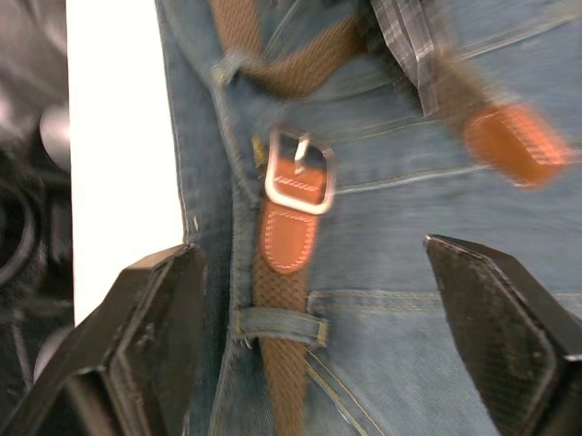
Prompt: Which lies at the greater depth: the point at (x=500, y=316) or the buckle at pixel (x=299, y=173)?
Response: the buckle at pixel (x=299, y=173)

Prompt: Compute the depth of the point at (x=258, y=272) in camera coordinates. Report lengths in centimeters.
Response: 18.7 centimeters

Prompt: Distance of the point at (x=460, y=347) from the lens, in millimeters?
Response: 86 millimeters

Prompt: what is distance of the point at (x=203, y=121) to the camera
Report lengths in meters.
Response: 0.238 meters

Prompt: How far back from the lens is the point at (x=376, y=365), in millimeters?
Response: 191 millimeters

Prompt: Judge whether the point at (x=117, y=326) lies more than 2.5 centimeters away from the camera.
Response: yes

